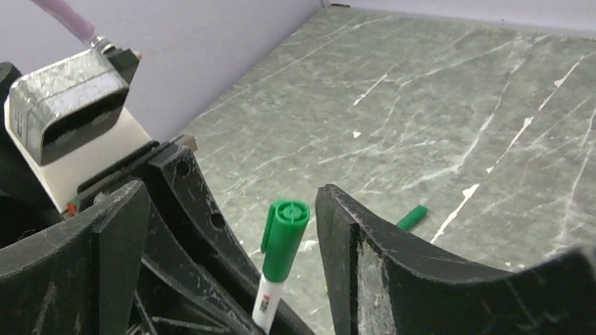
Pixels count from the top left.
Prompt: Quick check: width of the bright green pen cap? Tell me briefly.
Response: Close to 0.013 m.

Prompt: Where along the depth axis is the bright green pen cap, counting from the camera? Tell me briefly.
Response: I'd estimate 0.142 m.

